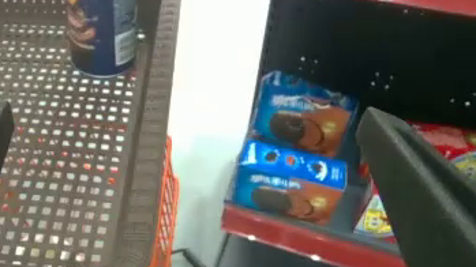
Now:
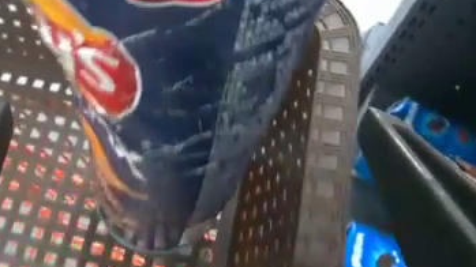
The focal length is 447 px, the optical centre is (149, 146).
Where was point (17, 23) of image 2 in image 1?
out of view
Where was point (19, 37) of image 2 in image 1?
[14, 0]
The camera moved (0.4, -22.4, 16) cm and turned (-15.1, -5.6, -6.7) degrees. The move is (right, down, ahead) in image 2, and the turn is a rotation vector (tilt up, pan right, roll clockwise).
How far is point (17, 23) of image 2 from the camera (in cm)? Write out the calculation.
Same point in image 1: out of view, so can't triangulate
Depth ≈ 26.0 cm
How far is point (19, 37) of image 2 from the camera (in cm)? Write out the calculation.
Same point in image 1: (14, 0)
Lens distortion: small
With the camera's turn undone = (14, 0) rotated by (15.1, 5.6, 6.7) degrees = (73, -155)
Shift in y = -155 - 37 = -192 px
Pixels from centre = -155 - 146 = -301 px
Depth = (focal length * move down - pixels from centre * move ahead) / shift = (447 * (-22.4) - (-301) * 16) / (-192) = (-10012.8 - (-4816)) / (-192) = -5196.8 / (-192) = 27.1 cm
